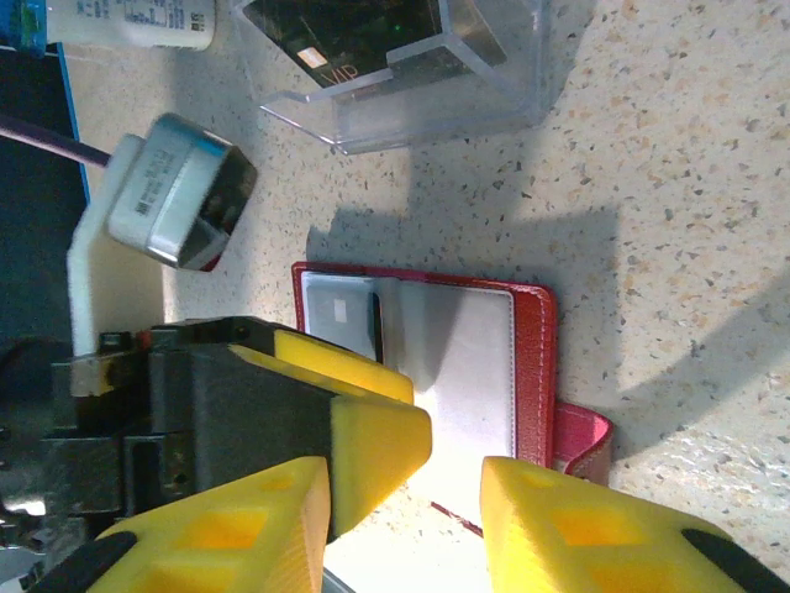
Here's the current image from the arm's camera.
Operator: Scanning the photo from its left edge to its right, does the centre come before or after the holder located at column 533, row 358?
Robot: Before
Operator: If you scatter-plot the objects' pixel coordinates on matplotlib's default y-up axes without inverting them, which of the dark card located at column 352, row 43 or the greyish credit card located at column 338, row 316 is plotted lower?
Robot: The dark card
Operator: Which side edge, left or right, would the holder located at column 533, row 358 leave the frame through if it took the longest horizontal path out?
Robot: Left
